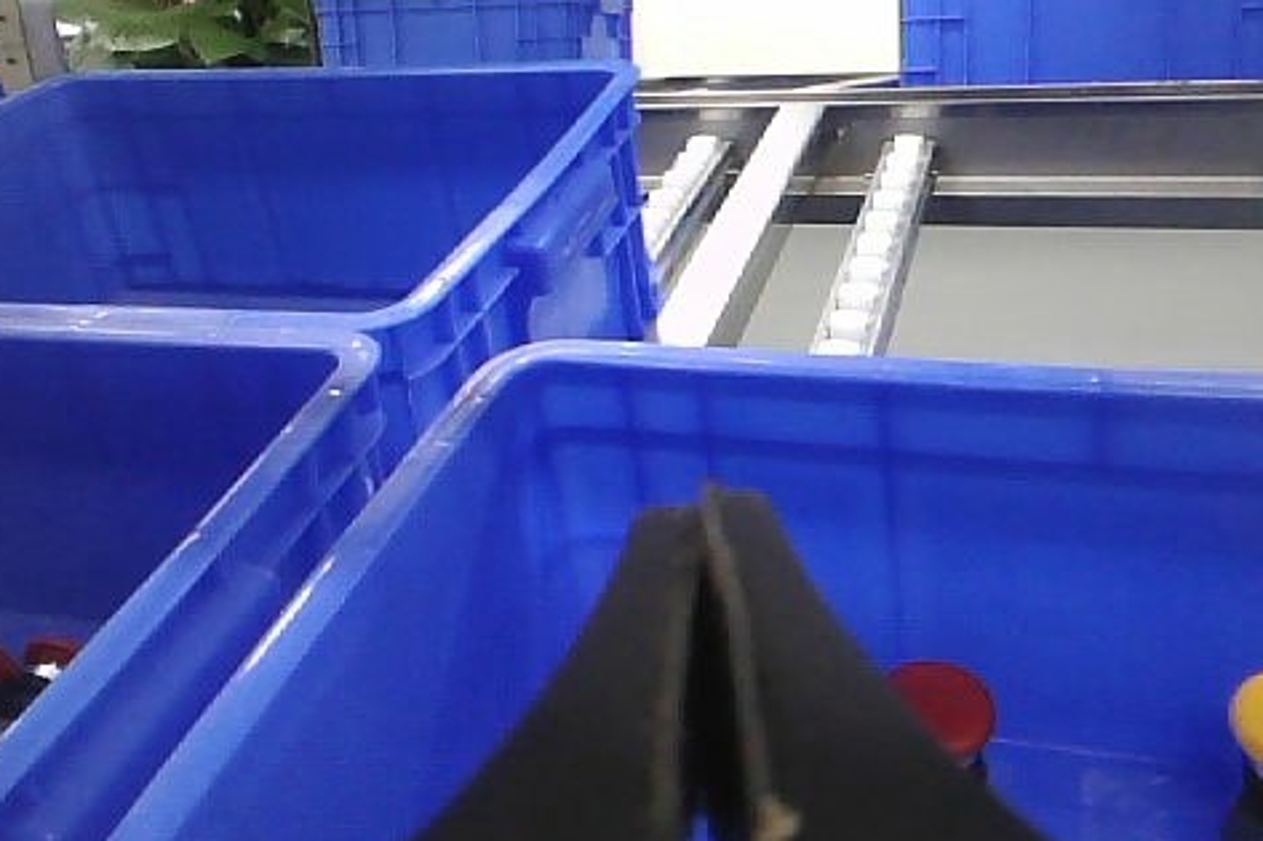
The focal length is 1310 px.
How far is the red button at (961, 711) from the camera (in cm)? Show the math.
Physical size ≈ 3.1 cm
Endpoints: (923, 663), (986, 743)
Size in the image = √((986 - 923)² + (743 - 663)²) = 102 px
Distance from the camera = focal length × physical size / size in the image = 1310 × 3.1 / 102 = 39.8 cm
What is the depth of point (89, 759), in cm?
34.5
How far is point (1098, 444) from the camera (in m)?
0.43
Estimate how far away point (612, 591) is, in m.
0.10
